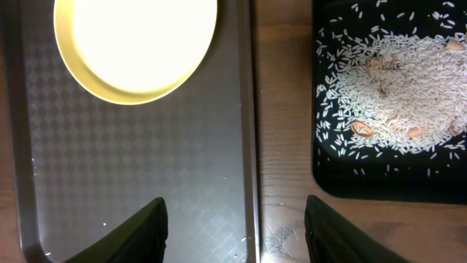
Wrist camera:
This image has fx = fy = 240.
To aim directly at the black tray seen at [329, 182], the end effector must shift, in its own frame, down.
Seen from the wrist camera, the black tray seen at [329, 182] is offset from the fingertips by 0.094 m to the right.
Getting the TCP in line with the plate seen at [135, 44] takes 0.107 m to the left and 0.050 m up.
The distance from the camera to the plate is 0.259 m.
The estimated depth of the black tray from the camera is 0.227 m.
